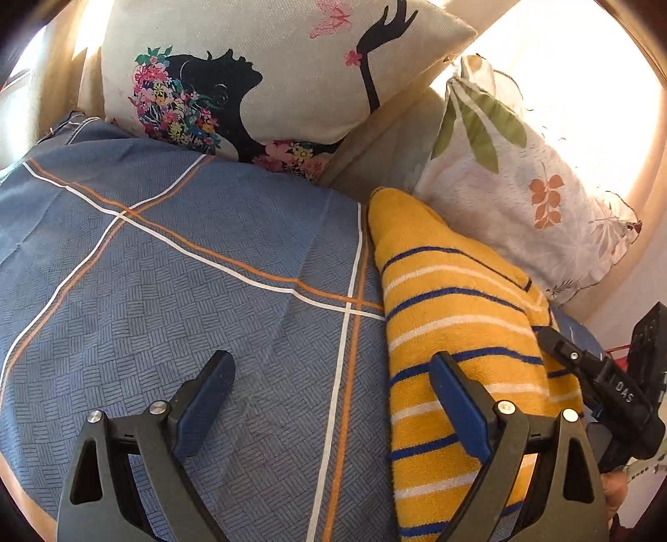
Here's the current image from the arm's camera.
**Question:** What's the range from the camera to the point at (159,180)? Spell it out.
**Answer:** Eighteen centimetres.

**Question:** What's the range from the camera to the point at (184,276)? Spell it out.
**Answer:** Fourteen centimetres.

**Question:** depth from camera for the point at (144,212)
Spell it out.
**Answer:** Sixteen centimetres.

